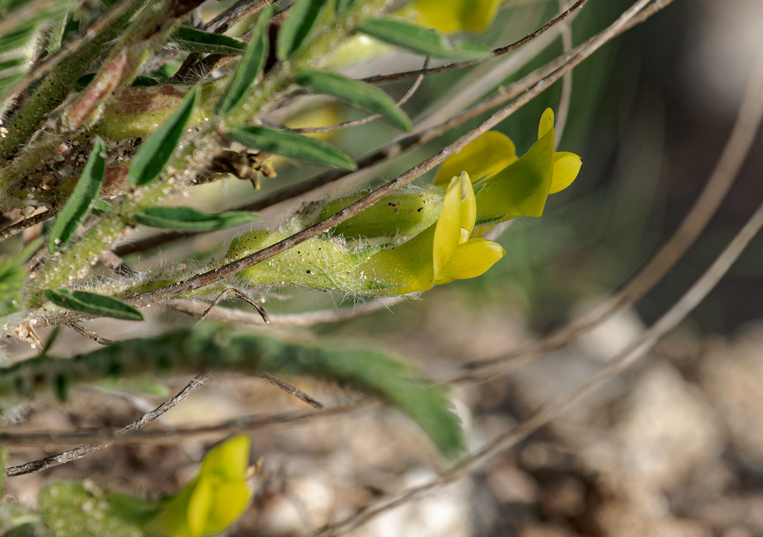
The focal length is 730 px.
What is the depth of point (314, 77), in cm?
5.1
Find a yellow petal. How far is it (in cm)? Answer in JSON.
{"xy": [447, 227], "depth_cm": 5.7}
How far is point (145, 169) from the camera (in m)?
0.055
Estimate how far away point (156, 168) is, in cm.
5.5
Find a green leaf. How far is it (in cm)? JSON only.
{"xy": [422, 40], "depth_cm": 5.2}
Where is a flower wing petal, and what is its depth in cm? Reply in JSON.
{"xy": [478, 158], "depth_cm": 7.0}
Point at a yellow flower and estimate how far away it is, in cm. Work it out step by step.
Pixel: (513, 172)
Edge pixels: (435, 183), (580, 162)
Apparent span = √((580 - 435)² + (183 - 162)²) = 147 px
True span ≈ 1.3 cm
Depth = focal length · true span / apparent span = 730 · 1.3 / 147 = 6.5 cm
